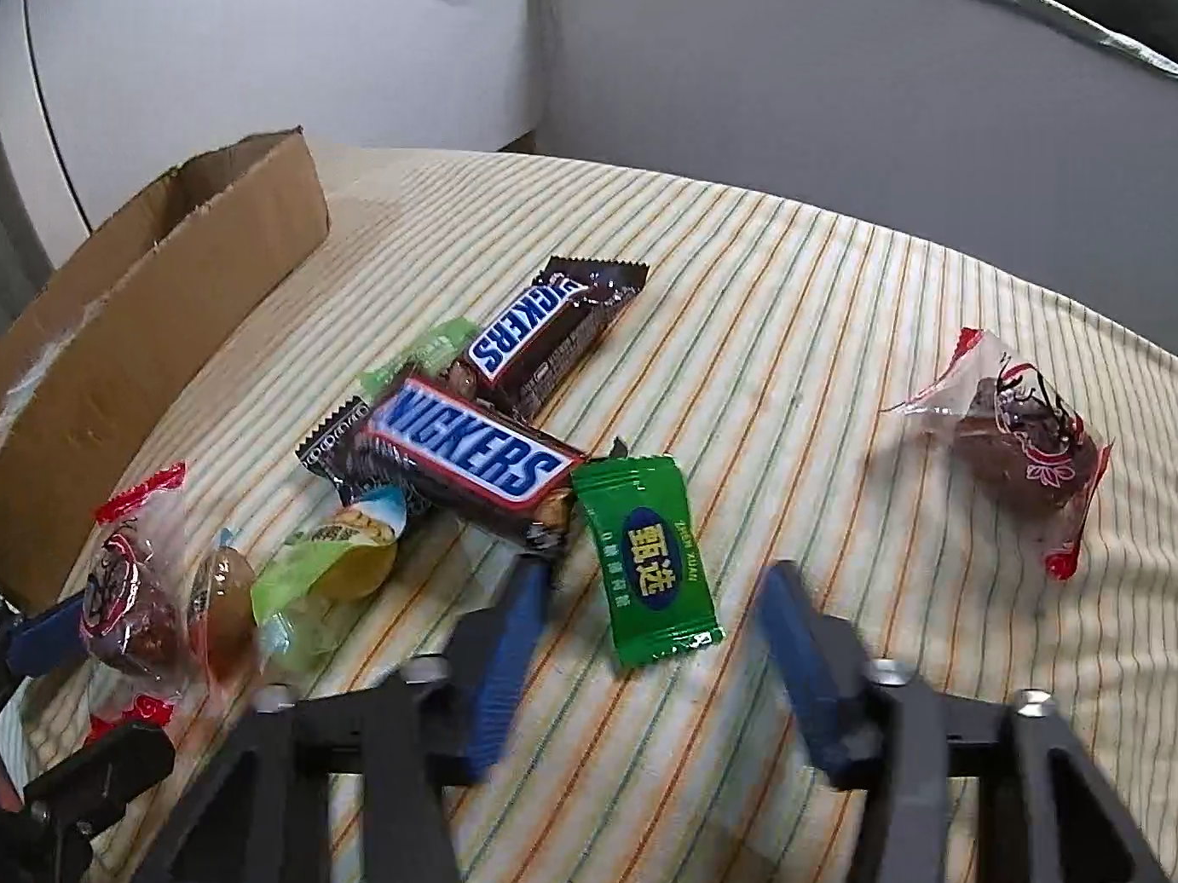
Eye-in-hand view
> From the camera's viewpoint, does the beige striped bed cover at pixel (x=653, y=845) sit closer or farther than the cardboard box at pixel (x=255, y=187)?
closer
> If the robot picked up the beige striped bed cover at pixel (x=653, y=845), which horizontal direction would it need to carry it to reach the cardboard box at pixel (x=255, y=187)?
left
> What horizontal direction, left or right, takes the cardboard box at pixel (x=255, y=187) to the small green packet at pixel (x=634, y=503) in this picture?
right
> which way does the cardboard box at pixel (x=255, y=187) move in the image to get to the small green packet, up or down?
down
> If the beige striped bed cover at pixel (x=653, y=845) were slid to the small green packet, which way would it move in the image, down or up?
up
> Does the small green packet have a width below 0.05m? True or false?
true
